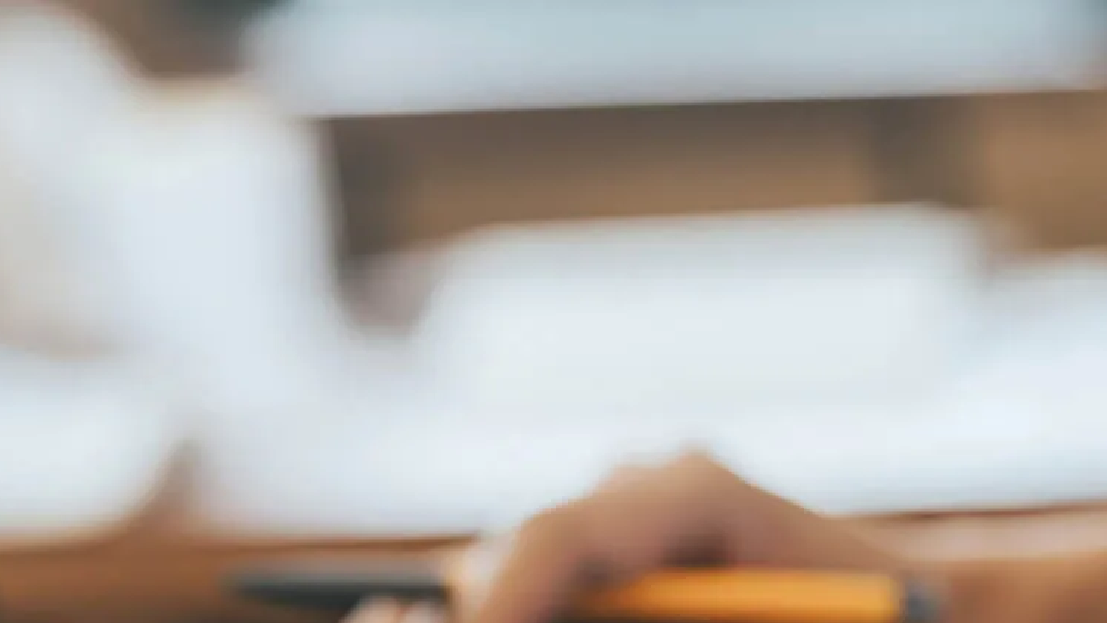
measured depth of the orange pen ... 0.720 meters
